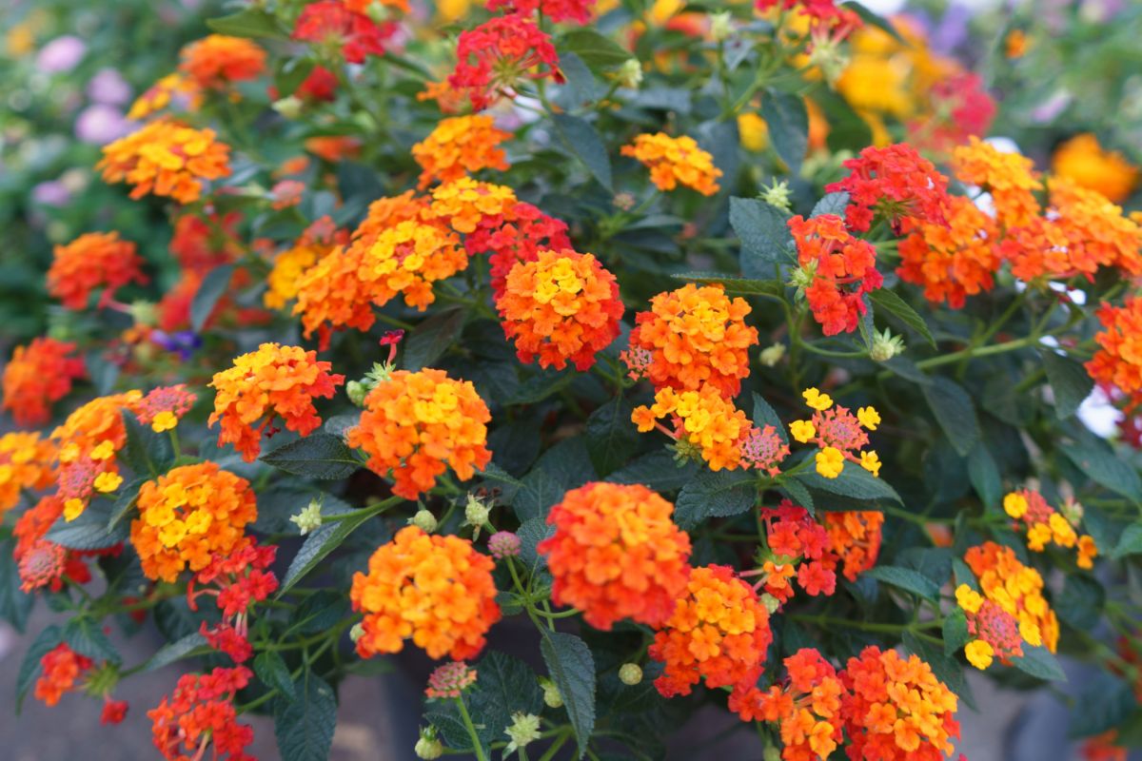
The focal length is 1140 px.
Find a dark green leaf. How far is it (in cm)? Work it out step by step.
Pixel: (315, 458)
Edges: (262, 456), (360, 461)
Span in the image = √((360 − 262)² + (461 − 456)²) = 98 px
True span ≈ 3.0 cm
Depth = focal length × true span ÷ span in the image = 1140 × 3.0 ÷ 98 = 34.9 cm
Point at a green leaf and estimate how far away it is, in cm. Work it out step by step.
Pixel: (736, 284)
Edges: (670, 275), (783, 291)
Span in the image = √((783 − 670)² + (291 − 275)²) = 114 px
True span ≈ 3.7 cm
Depth = focal length × true span ÷ span in the image = 1140 × 3.7 ÷ 114 = 37.0 cm
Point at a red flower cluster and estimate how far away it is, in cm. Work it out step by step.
Pixel: (892, 188)
Edges: (827, 185), (947, 193)
Span in the image = √((947 − 827)² + (193 − 185)²) = 120 px
True span ≈ 3.9 cm
Depth = focal length × true span ÷ span in the image = 1140 × 3.9 ÷ 120 = 37.0 cm
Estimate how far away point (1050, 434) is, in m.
0.46
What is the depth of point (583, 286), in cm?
34.9
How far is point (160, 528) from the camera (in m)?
0.35
